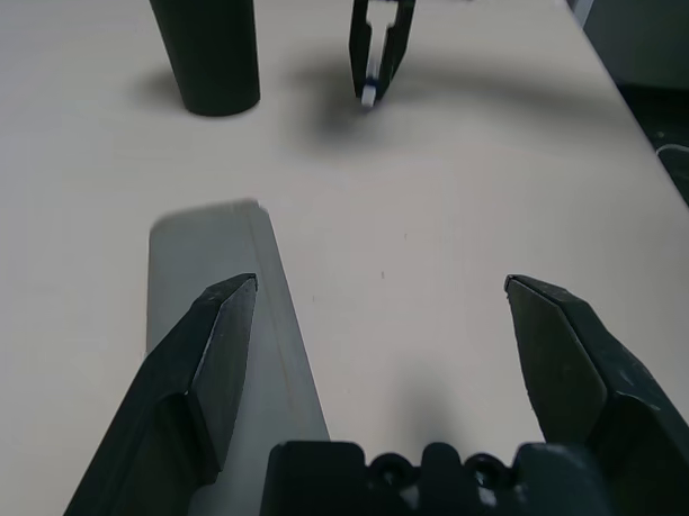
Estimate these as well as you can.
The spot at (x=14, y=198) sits 26.1 cm from the camera.
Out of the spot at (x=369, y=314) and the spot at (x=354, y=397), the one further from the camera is the spot at (x=369, y=314).
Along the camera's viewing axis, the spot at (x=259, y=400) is 14.3 cm out.
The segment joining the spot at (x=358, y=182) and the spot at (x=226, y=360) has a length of 19.0 cm.
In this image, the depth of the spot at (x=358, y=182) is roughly 27.1 cm.
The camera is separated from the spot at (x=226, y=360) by 9.6 cm.
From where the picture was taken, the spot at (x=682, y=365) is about 17.6 cm away.
